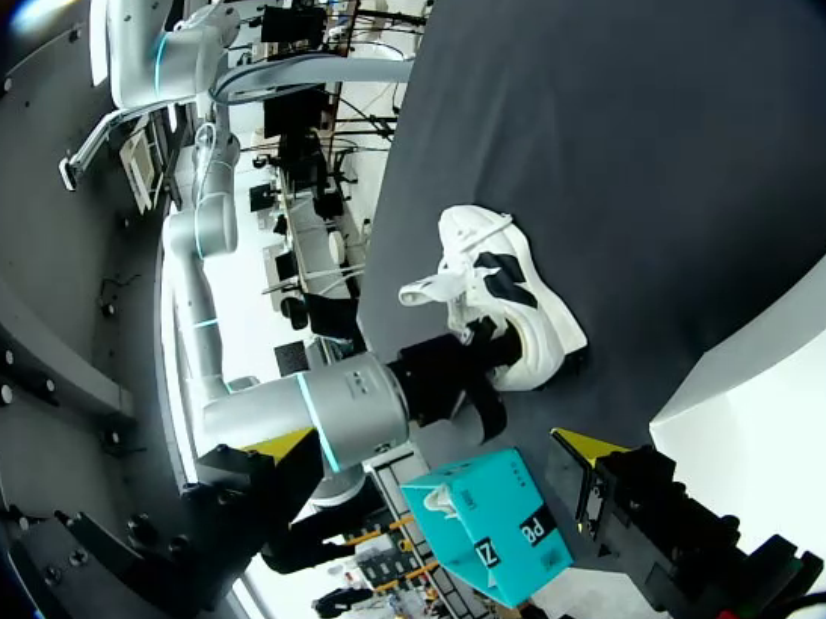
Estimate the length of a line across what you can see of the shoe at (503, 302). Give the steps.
Real span ≈ 22.0 cm
Edges: (442, 247), (566, 359)
Span in the image = √((566 - 442)² + (359 - 247)²) = 167 px
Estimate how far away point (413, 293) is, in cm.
38.4
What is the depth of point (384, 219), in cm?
79.9
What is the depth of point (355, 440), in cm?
24.4
